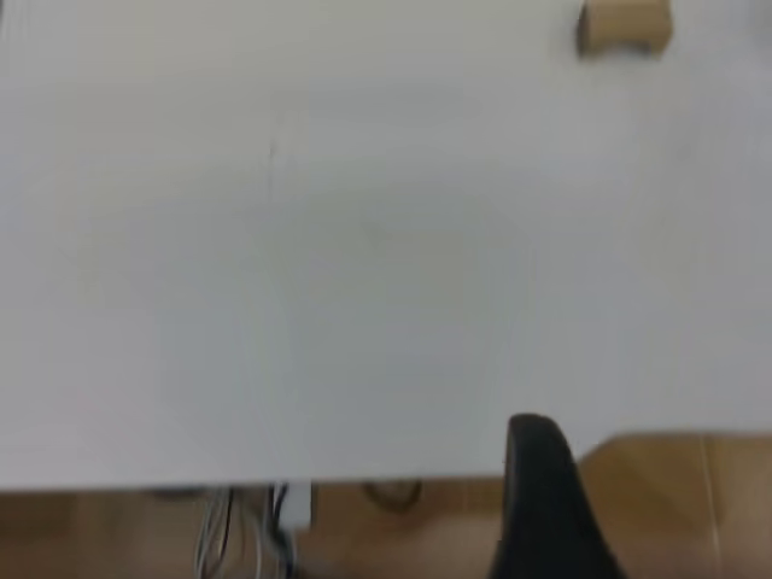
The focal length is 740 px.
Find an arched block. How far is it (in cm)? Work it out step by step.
Pixel: (621, 23)
Edge pixels: (577, 28), (672, 28)
Span in the image = 672 − 577 = 95 px
Real span ≈ 6.2 cm
Depth = focal length × real span / span in the image = 740 × 6.2 / 95 = 48.3 cm
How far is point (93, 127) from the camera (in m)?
0.515
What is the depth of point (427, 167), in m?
0.497
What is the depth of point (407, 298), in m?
0.471
